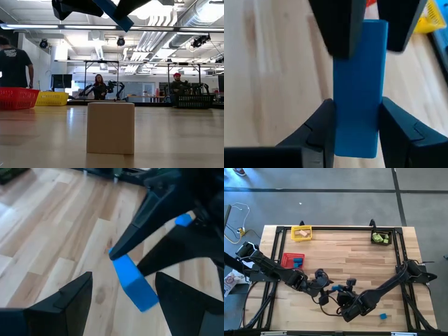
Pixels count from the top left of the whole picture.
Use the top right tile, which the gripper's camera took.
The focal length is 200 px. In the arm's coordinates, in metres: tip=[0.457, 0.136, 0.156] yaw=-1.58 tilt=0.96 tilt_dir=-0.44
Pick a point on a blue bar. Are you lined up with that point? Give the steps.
Blue bar: at (359, 87)
Going straight down, the gripper lands at: (354, 107)
Error right in the picture ≈ -0.009 m, ignoring height (the point only appears right of the landing spot because of the viewpoint)
Error up in the picture ≈ 0.003 m
Picture right, in the arm's axes = (cos(yaw), sin(yaw)) = (cos(-1.58), sin(-1.58)) = (-0.009, -1.000)
Picture up, in the arm's axes = (-sin(yaw), cos(yaw)) = (1.000, -0.009)
Move = error right × picture right + error up × picture up = -0.009 × (-0.009, -1.000) + 0.003 × (1.000, -0.009) = (0.003, 0.009) m
Target = tip + move = (0.457, 0.136) + (0.003, 0.009) = (0.460, 0.145) m
Distance to move = √(0.003² + 0.009²) = 0.009 m
Lined up (within 0.02 m)? 0.009 < 0.02, so yes
